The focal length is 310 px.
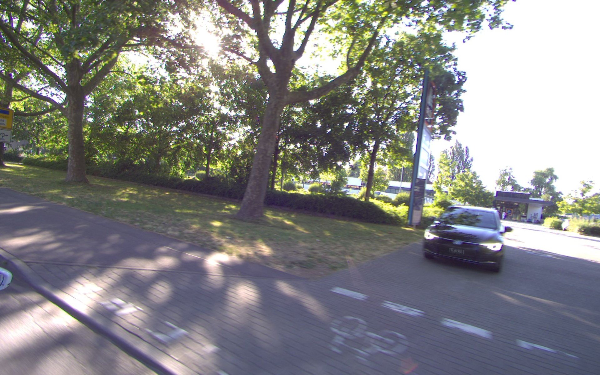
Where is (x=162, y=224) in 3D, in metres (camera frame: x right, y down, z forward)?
(-3.69, 0.73, 8.22)

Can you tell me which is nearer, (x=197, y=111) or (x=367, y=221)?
(x=367, y=221)

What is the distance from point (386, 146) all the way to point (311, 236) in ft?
36.5

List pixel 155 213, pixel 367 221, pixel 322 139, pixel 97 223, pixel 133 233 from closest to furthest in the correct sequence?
pixel 133 233 < pixel 97 223 < pixel 155 213 < pixel 367 221 < pixel 322 139

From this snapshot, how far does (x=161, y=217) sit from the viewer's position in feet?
30.5

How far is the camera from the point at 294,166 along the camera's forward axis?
69.4 ft

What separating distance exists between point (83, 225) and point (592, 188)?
55.7 metres

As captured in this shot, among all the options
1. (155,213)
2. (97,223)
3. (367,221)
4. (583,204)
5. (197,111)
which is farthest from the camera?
(583,204)

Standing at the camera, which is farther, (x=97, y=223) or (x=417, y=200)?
(x=417, y=200)

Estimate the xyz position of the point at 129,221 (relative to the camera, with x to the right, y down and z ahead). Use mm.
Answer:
(-4514, 647, 8116)

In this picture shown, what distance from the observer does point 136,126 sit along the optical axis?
30716 millimetres

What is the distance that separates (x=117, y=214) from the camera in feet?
29.4

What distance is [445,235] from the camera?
294 inches

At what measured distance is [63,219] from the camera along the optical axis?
7622mm

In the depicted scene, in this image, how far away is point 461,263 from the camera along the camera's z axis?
7977 millimetres

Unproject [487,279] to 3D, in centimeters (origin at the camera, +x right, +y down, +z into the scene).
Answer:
(390, 168, 646)

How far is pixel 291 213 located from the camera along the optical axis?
56.0 feet

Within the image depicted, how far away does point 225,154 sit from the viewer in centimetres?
2948

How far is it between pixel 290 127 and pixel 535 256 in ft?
41.7

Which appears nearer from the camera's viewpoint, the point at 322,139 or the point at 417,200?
the point at 417,200

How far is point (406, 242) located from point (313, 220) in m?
4.26

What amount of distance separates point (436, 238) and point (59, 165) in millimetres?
40681

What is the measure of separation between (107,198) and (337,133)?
1207cm
